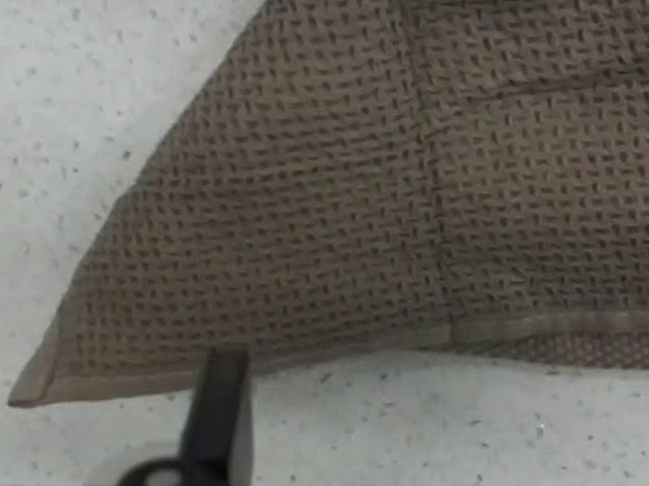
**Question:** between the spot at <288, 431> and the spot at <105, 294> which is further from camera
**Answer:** spot at <288, 431>

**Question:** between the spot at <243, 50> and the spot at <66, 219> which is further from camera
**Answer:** spot at <66, 219>

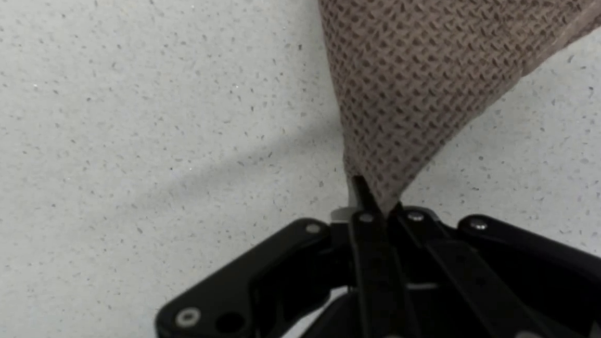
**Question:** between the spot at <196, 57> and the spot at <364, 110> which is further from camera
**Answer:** spot at <196, 57>

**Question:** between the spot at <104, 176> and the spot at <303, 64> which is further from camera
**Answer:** spot at <104, 176>

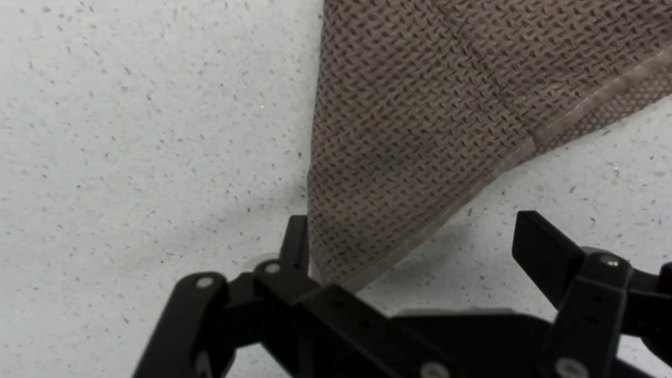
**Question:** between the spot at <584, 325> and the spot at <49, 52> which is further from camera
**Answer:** spot at <49, 52>

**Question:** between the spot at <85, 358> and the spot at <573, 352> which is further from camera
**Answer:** spot at <85, 358>

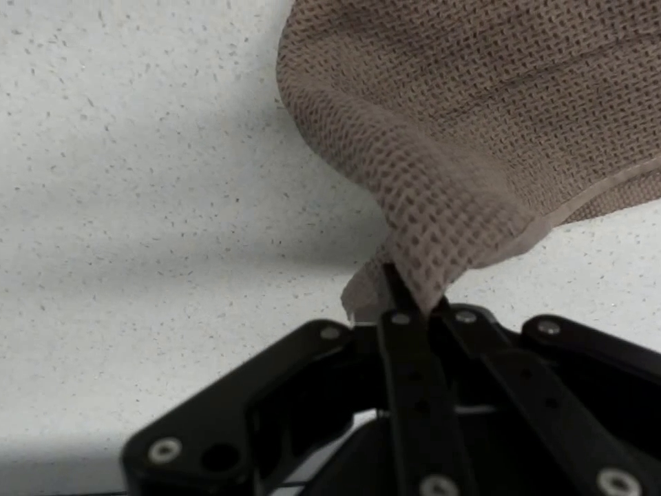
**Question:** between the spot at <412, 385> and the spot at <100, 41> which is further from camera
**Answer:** spot at <100, 41>

